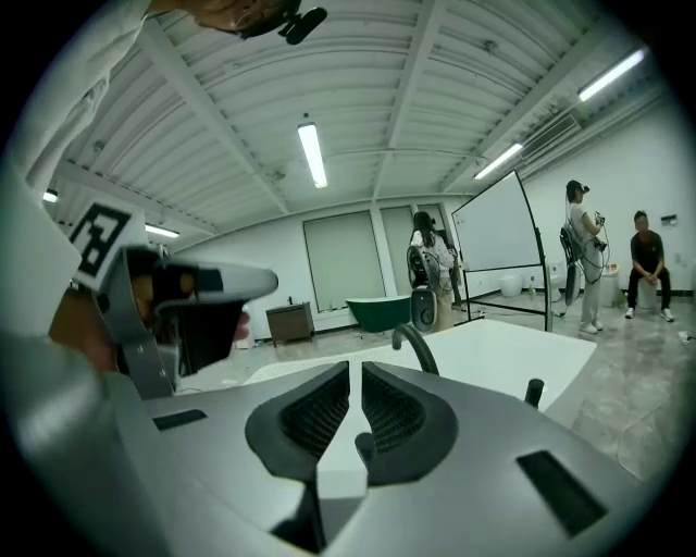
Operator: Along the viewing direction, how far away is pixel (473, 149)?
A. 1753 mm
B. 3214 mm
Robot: B.
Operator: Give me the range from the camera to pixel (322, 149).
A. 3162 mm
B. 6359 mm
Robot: A.
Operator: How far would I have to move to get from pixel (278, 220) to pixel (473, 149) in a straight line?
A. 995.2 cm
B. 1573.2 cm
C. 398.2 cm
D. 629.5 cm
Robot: D.
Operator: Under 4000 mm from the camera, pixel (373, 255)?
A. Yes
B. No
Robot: B.
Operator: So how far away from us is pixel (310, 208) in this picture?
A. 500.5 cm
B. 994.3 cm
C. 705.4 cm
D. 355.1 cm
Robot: A.
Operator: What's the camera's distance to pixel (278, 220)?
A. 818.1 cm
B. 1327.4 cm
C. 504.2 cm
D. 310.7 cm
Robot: C.
